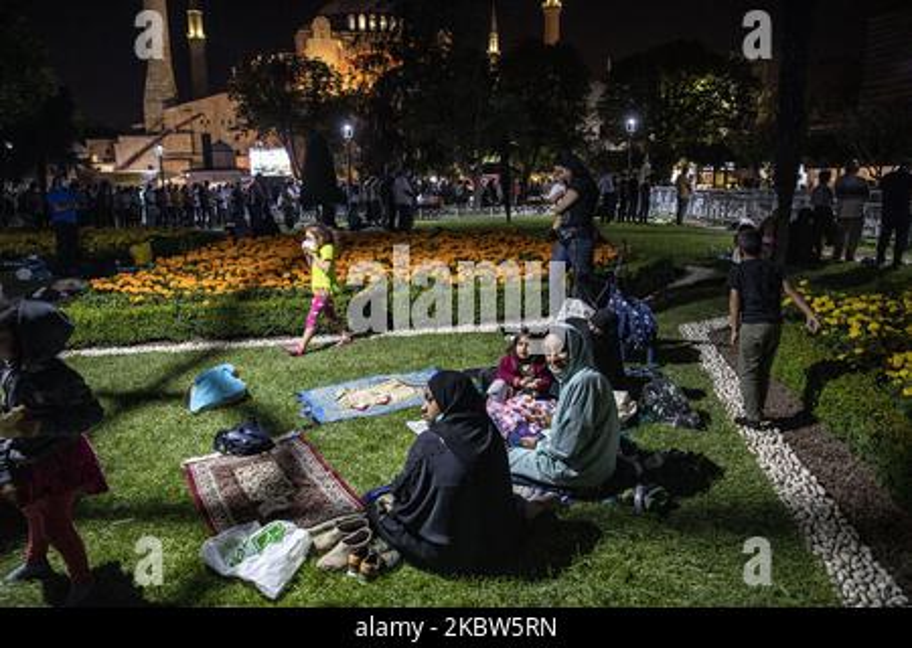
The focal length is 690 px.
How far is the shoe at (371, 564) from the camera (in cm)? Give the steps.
Edges: (371, 551), (371, 580)
Physical size across the view ≈ 19.2 cm
Apparent size = 580 - 551 = 29 px
Distance = focal length · physical size / apparent size = 690 · 19.2 / 29 = 456.8 cm
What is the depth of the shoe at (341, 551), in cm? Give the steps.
Edges: (322, 570), (369, 528)
Physical size across the view ≈ 42.2 cm
Apparent size = √((369 - 322)² + (570 - 528)²) = 63 px
Distance = focal length · physical size / apparent size = 690 · 42.2 / 63 = 462.2 cm
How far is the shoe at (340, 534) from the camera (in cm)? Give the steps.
Edges: (312, 545), (366, 518)
Physical size across the view ≈ 41.7 cm
Apparent size = √((366 - 312)² + (545 - 518)²) = 60 px
Distance = focal length · physical size / apparent size = 690 · 41.7 / 60 = 479.6 cm
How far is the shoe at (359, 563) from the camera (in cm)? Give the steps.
Edges: (364, 546), (364, 576)
Physical size across the view ≈ 19.9 cm
Apparent size = 576 - 546 = 30 px
Distance = focal length · physical size / apparent size = 690 · 19.9 / 30 = 457.7 cm
